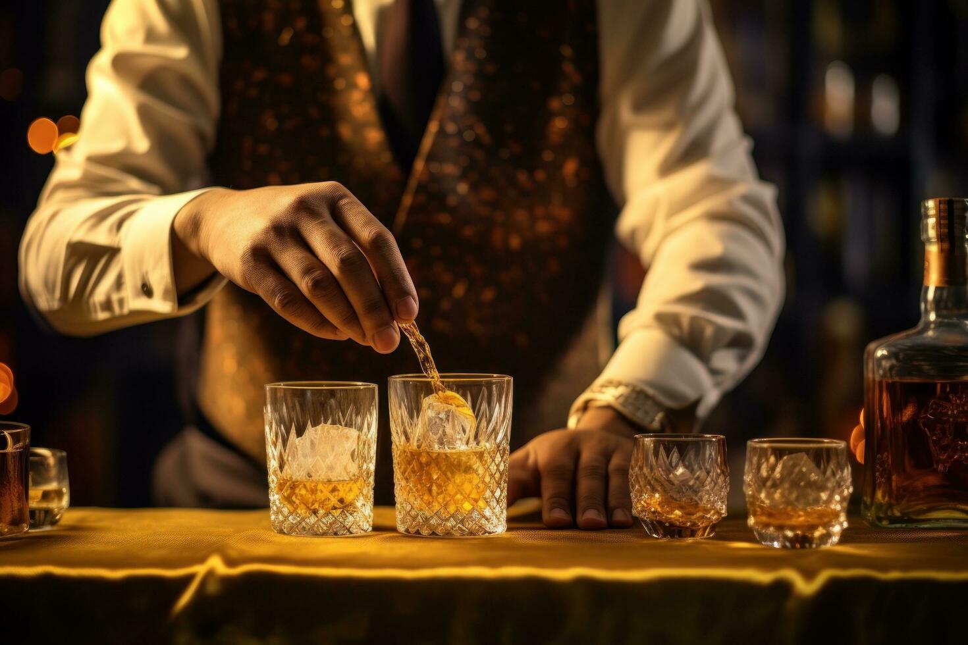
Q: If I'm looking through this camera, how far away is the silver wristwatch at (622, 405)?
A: roughly 1.16 m
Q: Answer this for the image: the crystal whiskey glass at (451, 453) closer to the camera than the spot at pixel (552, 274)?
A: yes
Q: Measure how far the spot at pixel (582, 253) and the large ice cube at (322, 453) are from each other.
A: roughly 0.61 m
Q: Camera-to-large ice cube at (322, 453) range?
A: roughly 0.92 m
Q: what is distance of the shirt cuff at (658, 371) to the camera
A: roughly 1.22 m
